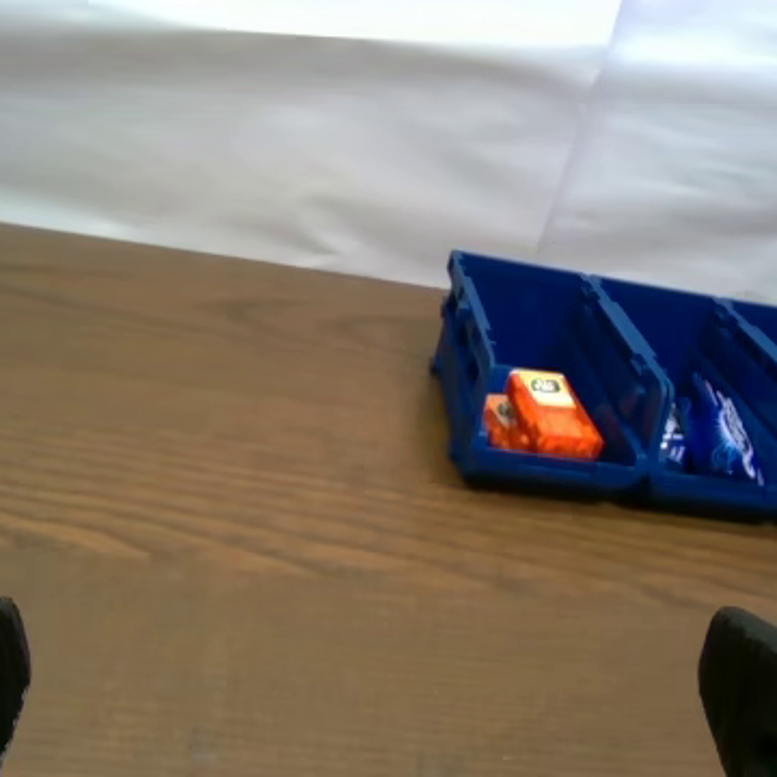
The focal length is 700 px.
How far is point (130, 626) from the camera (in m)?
0.28
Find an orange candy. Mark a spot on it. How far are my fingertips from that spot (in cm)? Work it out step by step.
Where the fingertips would meet: at (351, 649), depth ≈ 9.6 cm
Orange candy: at (553, 421), depth ≈ 38.3 cm
Ahead = object depth − fingertip depth = 38.3 − 9.6 = 28.7 cm
Right of the fingertips ≈ 11.1 cm
Down from the fingertips ≈ -1.9 cm
Total distance = √(ahead² + right² + down²) = √(28.7² + 11.1² + (-1.9)²) = 30.8 cm
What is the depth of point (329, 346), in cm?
50.4
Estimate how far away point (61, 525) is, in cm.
32.1
